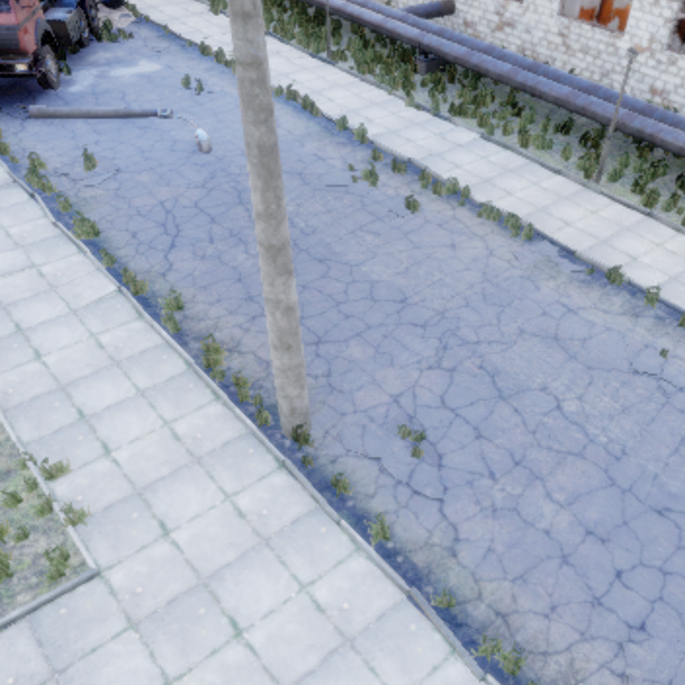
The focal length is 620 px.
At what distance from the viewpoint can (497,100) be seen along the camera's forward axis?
878 inches

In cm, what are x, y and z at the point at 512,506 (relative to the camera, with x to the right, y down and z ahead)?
(268, 259, 926)

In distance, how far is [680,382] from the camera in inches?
443

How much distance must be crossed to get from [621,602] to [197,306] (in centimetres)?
974

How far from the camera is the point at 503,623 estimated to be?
7808 mm

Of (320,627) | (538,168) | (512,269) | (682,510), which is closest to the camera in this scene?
(320,627)

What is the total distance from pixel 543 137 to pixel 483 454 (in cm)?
1246

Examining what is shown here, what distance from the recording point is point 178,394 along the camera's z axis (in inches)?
451

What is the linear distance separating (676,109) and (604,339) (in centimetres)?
1264

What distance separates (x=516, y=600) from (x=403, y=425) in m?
3.44

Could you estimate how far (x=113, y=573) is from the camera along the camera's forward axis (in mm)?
8707

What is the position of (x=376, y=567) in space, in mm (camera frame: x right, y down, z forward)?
(503, 3238, 8573)

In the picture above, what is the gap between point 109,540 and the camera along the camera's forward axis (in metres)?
9.14

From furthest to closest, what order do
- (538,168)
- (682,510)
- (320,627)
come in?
1. (538,168)
2. (682,510)
3. (320,627)

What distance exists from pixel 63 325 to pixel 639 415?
438 inches

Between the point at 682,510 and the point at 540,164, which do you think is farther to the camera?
the point at 540,164

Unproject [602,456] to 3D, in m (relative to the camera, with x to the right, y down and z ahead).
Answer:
(4.42, 1.94, 9.98)

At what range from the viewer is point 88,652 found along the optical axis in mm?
7842

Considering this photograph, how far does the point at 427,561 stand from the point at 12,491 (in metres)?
6.41

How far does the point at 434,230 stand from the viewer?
15.7 metres

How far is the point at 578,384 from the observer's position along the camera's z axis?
1134 cm

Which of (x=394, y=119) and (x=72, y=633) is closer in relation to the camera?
(x=72, y=633)

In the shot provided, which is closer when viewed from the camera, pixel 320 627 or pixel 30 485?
pixel 320 627
